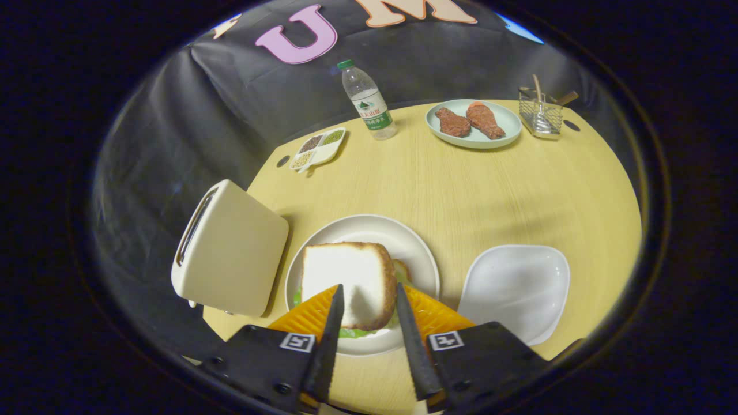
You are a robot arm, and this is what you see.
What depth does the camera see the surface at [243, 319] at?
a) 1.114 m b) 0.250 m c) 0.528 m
b
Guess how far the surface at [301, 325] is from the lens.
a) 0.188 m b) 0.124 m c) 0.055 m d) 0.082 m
d
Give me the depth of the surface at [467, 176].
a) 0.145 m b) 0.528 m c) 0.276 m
c
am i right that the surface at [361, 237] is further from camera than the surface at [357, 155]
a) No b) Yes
a
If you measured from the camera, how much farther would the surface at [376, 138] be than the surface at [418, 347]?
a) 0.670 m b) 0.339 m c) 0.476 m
b
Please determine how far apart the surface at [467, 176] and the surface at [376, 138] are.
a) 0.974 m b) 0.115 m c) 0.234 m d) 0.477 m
c
